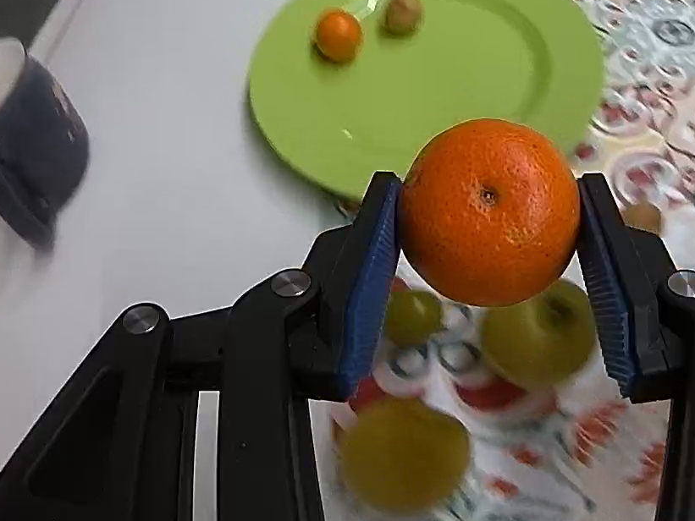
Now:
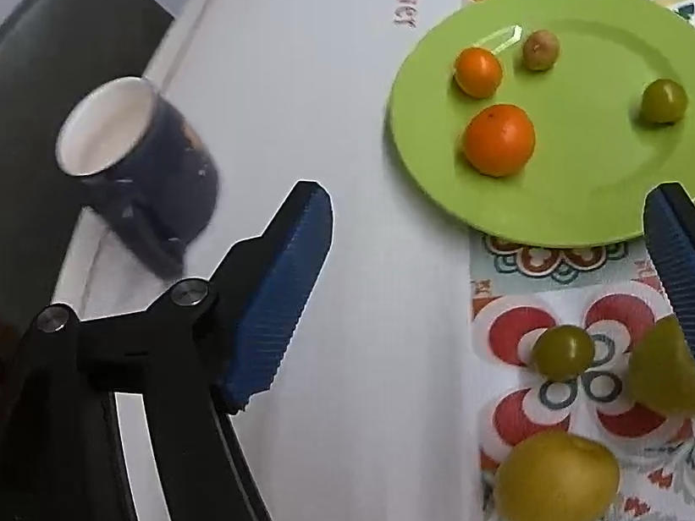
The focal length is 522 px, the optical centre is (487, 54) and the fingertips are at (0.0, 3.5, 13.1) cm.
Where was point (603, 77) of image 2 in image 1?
[467, 40]
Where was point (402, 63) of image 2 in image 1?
[265, 28]
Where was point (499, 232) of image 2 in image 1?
[349, 191]
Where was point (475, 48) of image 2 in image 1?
[336, 10]
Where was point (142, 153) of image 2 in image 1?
[10, 112]
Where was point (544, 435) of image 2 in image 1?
[393, 405]
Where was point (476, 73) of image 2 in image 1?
[334, 34]
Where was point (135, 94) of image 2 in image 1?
[8, 55]
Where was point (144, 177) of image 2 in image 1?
[10, 136]
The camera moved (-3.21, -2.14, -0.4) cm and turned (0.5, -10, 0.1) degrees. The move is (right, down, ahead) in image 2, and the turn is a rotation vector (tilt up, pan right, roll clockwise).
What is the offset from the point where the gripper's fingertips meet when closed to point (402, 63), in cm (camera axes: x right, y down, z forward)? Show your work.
In image 1: (265, 28)
Lens distortion: too large to triangulate
Estimated depth ≈ 35.1 cm
Right of the camera = (x - centre x) × depth / focal length = (402 - 487) × 35.1 / 522 = -5.7 cm
Down from the camera = (y - centre y) × depth / focal length = (63 - 54) × 35.1 / 522 = 0.6 cm
Offset = (right, down, depth) - fingertips = (-5.7, 0.6, 35.1) - (0.0, 3.5, 13.1) = (-5.7, -2.9, 22.0) cm
Between the fingers? no
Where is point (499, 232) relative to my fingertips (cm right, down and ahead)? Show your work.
In image 1: (349, 191)
Lens distortion: too large to triangulate
Estimated depth ≈ 25.3 cm
Right of the camera ≈ 0.6 cm
Down from the camera ≈ 9.0 cm
Offset = (right, down, depth) - fingertips = (0.6, 9.0, 25.3) - (0.0, 3.5, 13.1) = (0.6, 5.5, 12.2) cm
Between the fingers? no
